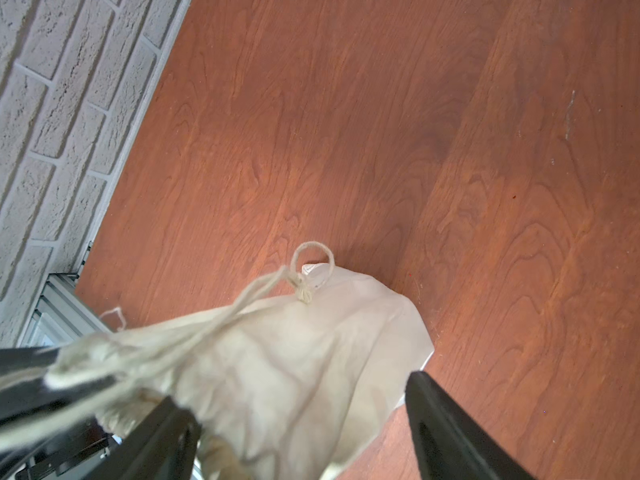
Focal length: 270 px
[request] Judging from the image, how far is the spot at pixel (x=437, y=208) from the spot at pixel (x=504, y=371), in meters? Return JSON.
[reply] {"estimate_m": 0.180}
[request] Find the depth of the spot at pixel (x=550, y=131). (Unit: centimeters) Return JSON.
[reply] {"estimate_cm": 31.1}
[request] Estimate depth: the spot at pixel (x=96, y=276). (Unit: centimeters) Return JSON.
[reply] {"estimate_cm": 48.2}
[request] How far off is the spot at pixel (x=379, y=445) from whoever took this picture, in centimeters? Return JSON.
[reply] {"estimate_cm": 32.5}
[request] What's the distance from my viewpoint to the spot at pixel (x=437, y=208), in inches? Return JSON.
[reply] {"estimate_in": 13.2}
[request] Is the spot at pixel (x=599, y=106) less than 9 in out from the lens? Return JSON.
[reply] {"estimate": false}
